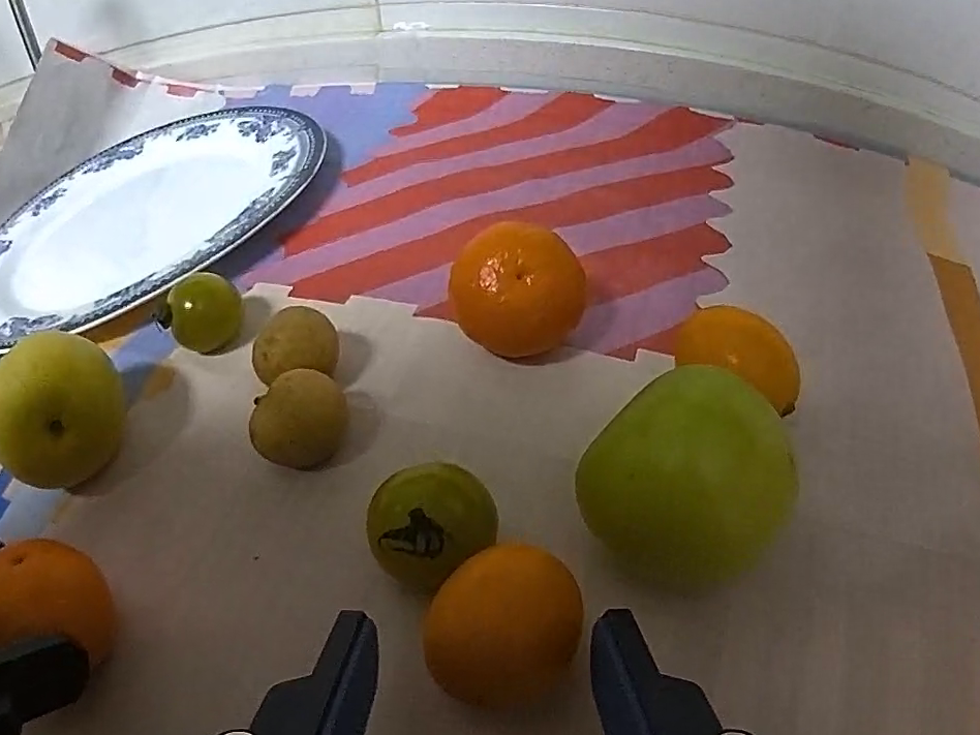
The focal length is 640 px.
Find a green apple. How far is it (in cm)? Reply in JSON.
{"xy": [52, 408], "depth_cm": 15.2}
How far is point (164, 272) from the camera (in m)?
0.23
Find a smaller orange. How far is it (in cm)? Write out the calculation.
Location: (517, 277)
Endpoints: (464, 246), (571, 332)
Span in pixels = √((571 - 464)² + (332 - 246)²) = 137 px
Real span ≈ 4.1 cm
Distance = focal length × real span / span in pixels = 640 × 4.1 / 137 = 19.2 cm
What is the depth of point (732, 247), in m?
0.23
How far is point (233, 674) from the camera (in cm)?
14.0
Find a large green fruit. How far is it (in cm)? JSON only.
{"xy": [690, 478], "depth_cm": 11.9}
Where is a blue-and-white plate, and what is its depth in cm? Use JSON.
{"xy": [173, 198], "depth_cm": 29.0}
